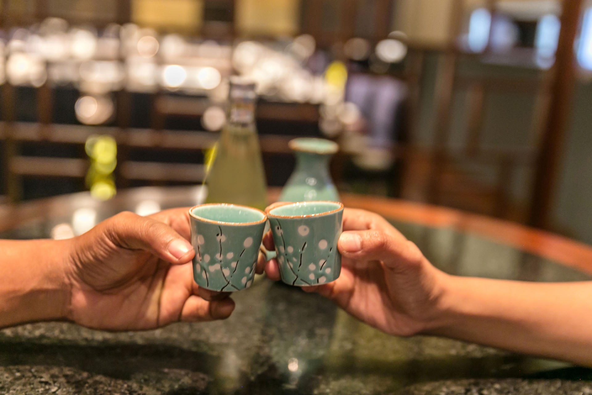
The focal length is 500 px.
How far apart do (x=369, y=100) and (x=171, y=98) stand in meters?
1.55

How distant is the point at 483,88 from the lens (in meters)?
2.68

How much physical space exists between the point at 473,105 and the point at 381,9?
2.40ft

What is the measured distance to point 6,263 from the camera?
61 centimetres

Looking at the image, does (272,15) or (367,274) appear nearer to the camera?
(367,274)

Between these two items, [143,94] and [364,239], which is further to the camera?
[143,94]

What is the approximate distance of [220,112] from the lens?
9.32 ft

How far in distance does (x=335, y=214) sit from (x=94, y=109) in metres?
2.48

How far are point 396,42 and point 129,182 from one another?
165cm

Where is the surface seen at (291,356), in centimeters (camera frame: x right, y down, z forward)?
(-1, 20, 63)

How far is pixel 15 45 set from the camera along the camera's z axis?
2.54 metres

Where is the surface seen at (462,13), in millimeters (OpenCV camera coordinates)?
(915, -1009, 2738)

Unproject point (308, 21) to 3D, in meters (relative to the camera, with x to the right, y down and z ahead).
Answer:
(0.07, -0.99, 2.82)

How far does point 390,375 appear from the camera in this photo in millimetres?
602

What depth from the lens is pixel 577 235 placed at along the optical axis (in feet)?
10.8

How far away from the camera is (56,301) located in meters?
0.62

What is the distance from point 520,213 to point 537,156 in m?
1.06

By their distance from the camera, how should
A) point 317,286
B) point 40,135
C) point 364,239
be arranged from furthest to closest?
point 40,135 > point 317,286 > point 364,239

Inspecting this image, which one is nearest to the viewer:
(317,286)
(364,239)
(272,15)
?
(364,239)

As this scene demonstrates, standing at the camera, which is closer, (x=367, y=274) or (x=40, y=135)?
(x=367, y=274)

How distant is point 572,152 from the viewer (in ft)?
11.2

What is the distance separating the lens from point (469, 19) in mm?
4012

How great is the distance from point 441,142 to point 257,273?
90.9 inches
